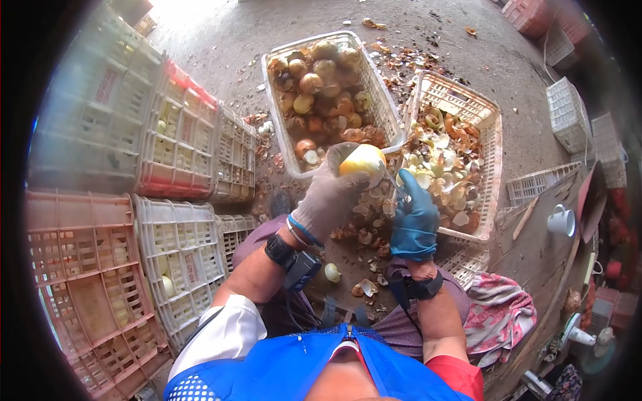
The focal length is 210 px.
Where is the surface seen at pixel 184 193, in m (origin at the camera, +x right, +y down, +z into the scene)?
(-0.415, -0.036, 0.439)

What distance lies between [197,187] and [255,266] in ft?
1.084

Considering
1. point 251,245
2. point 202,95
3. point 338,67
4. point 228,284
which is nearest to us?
point 228,284

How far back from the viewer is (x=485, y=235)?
0.521 metres

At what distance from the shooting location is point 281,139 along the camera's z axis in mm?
545

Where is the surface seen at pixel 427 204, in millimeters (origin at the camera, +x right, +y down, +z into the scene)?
(141, -4, 306)

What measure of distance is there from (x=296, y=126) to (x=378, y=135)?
0.277m

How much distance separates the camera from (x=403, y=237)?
31.7 centimetres

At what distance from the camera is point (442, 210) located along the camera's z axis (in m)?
0.609

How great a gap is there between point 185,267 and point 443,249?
0.883 metres

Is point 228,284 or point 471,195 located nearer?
point 228,284

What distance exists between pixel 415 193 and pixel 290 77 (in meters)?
0.572

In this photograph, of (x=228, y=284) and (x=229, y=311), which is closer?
(x=229, y=311)

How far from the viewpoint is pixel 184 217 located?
38.7 cm

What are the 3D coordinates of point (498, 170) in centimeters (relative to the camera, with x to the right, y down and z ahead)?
(52.7, -12.2, 52.3)

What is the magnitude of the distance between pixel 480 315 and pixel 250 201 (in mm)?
903

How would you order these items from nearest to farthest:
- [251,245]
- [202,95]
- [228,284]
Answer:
[228,284] → [251,245] → [202,95]

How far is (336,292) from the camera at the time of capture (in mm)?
800

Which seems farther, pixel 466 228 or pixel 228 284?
pixel 466 228

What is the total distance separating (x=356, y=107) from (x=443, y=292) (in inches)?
24.78

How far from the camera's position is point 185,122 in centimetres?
38.5

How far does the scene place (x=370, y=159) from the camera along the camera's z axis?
27.9 cm

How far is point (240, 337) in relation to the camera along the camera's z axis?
196 mm
